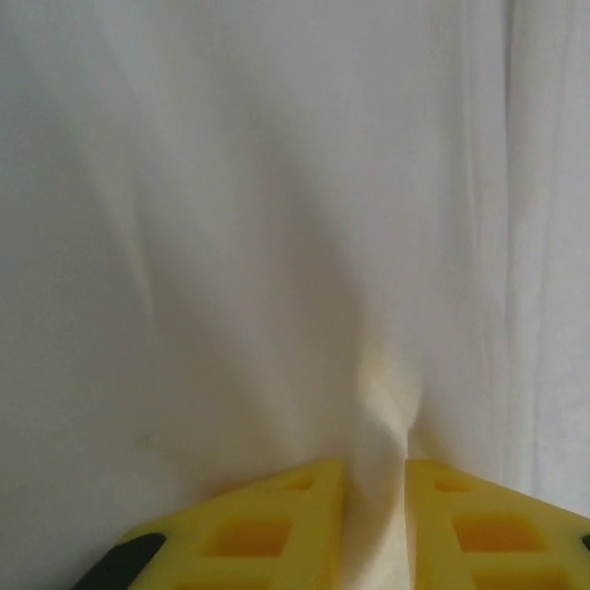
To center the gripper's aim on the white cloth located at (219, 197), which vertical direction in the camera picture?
up

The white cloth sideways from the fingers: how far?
2.4 centimetres left

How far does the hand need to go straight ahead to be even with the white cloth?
0.7 centimetres

